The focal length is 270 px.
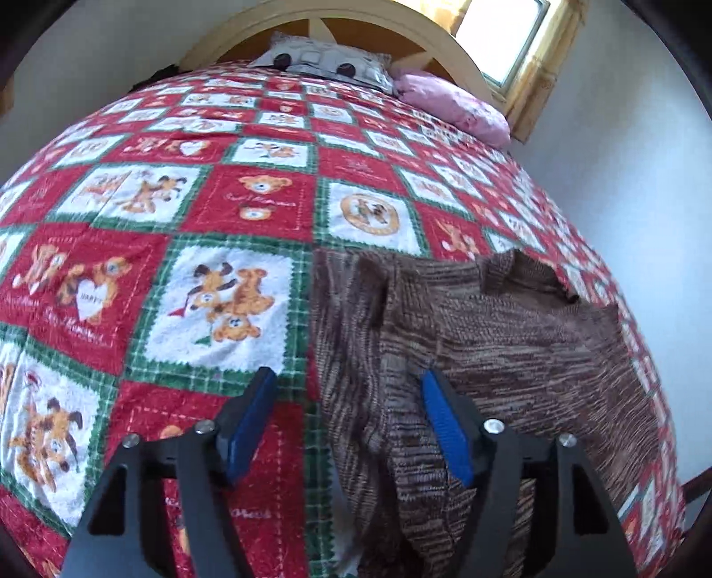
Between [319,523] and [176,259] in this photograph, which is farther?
[176,259]

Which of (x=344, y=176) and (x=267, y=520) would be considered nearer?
(x=267, y=520)

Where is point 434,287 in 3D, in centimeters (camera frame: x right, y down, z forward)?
(5.7, -1.0, 17.2)

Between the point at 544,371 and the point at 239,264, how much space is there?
0.683 feet

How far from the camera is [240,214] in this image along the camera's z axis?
172 millimetres

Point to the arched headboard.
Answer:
[337, 22]

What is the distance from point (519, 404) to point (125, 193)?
0.324m

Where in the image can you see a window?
[503,40]

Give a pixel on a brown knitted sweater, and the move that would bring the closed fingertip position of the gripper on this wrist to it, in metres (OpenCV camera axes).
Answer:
(511,337), offset (0.110, -0.012, 0.028)

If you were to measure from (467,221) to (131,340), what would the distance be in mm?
320

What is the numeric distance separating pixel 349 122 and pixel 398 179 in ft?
0.814

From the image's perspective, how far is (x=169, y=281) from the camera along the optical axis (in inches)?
5.03

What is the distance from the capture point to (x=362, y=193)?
229mm

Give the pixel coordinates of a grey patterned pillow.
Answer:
[324, 58]

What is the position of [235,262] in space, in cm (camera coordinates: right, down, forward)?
(-6.5, -2.4, 14.8)

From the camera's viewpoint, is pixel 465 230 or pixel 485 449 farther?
pixel 465 230

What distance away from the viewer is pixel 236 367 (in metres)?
0.115

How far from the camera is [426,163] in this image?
39.3cm

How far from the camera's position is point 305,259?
0.164m

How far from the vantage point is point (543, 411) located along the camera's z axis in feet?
0.431

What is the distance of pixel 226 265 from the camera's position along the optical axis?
14.5 centimetres

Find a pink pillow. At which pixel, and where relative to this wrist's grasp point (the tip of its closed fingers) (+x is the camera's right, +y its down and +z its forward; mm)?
(453, 104), offset (455, -888, 741)
